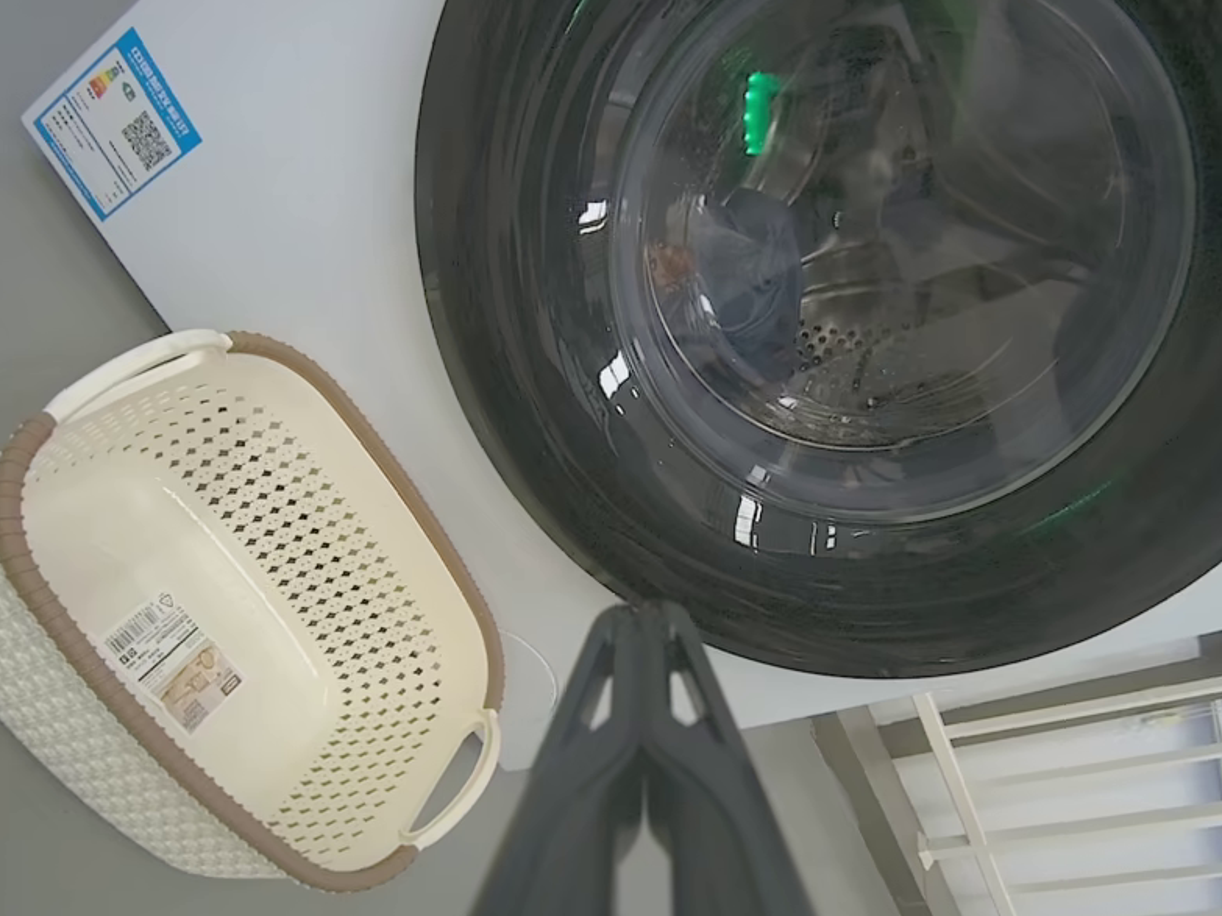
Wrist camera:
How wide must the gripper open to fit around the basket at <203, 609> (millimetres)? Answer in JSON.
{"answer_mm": 271}
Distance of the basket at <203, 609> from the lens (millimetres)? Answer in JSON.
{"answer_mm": 477}
